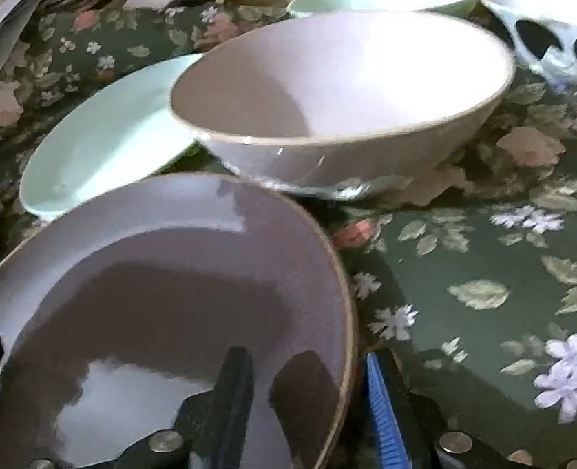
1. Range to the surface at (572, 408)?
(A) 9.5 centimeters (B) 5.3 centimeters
A
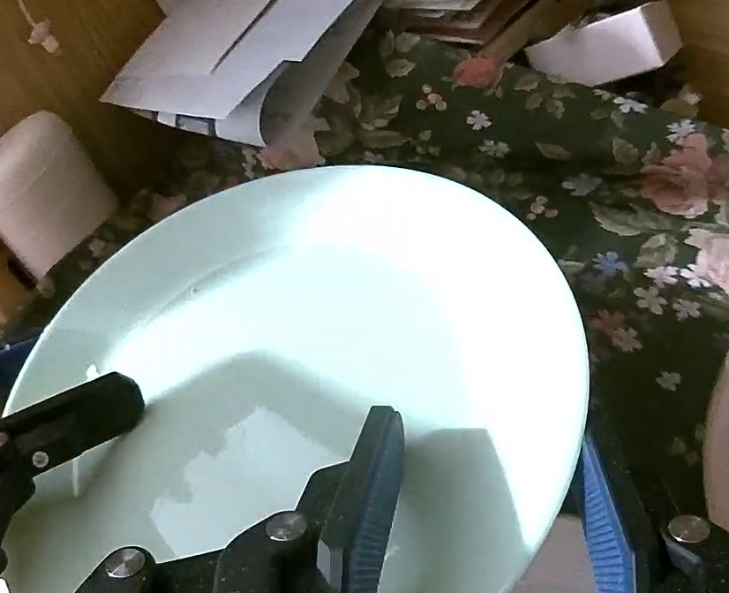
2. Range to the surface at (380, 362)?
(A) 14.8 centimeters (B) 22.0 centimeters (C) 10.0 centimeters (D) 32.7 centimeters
A
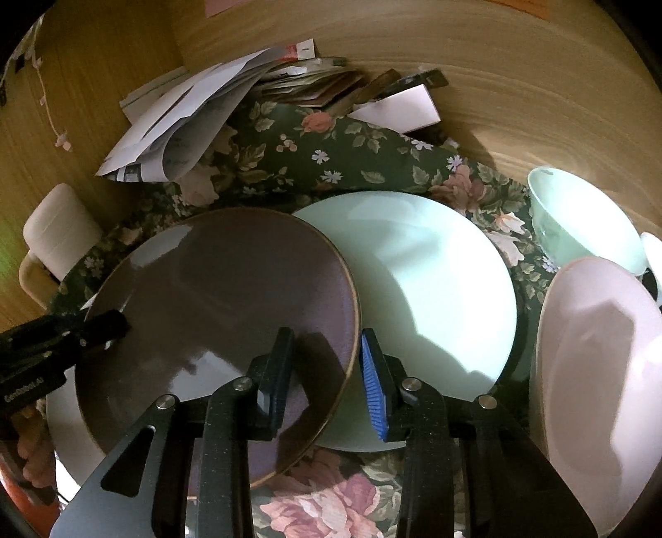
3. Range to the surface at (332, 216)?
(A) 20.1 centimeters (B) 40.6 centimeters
A
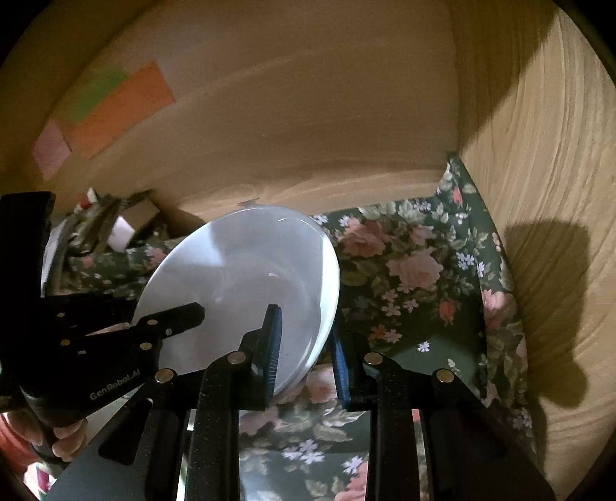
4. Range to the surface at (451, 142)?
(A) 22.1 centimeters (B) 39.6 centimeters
A
